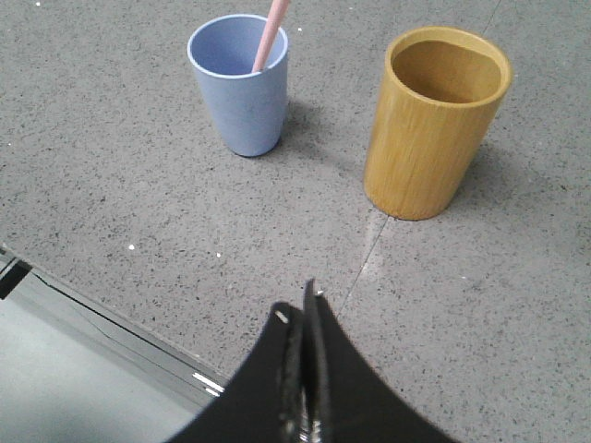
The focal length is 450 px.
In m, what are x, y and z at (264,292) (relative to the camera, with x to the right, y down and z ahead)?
(-0.022, 0.064, 0.355)

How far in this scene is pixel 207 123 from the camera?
0.46 meters

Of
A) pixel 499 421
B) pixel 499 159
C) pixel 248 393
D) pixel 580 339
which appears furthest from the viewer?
pixel 499 159

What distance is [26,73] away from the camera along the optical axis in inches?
19.86

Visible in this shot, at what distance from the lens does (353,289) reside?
35.5cm

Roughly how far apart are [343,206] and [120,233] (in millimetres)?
193

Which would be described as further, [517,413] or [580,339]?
[580,339]

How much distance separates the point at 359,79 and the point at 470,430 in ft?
1.12

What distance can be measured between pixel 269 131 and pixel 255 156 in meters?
0.04

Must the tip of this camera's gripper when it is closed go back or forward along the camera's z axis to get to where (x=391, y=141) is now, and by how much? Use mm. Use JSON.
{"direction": "forward", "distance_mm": 209}

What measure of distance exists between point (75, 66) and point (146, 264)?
0.27m

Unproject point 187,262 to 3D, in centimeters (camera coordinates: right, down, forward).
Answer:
(-8.5, 4.2, 37.1)

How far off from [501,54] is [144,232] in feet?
0.99

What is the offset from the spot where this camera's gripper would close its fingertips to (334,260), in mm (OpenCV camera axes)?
(31, 9, 252)

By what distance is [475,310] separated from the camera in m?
0.34

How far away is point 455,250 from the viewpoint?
0.37 m

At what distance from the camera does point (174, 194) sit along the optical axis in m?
0.41

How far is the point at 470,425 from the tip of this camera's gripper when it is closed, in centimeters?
24.2

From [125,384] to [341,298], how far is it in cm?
102.8

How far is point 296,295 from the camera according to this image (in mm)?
353

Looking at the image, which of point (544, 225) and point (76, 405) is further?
point (76, 405)

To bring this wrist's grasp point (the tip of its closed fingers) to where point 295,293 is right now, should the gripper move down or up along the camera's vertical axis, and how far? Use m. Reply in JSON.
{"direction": "down", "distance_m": 0.033}

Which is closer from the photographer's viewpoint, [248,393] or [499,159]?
[248,393]

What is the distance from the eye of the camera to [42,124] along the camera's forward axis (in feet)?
1.51

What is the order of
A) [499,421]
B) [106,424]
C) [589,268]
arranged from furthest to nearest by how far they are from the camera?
1. [106,424]
2. [589,268]
3. [499,421]

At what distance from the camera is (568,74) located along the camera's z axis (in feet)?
1.59

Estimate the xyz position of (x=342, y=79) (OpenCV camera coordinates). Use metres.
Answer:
(0.053, -0.140, 0.487)
